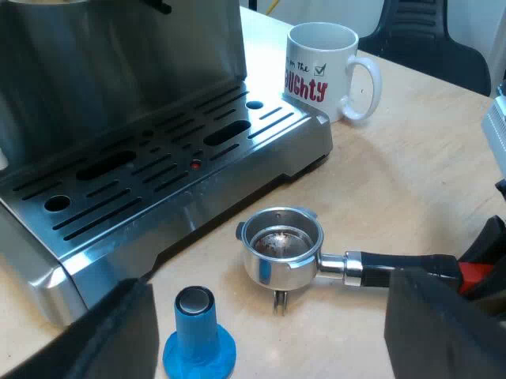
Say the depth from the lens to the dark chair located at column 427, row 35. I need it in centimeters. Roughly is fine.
113 cm
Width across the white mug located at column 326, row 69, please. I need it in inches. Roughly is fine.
4 in
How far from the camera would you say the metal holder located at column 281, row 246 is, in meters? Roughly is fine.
0.36 m
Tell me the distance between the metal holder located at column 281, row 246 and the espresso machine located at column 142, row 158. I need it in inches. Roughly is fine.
6 in
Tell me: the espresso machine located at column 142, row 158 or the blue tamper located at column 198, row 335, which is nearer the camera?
the blue tamper
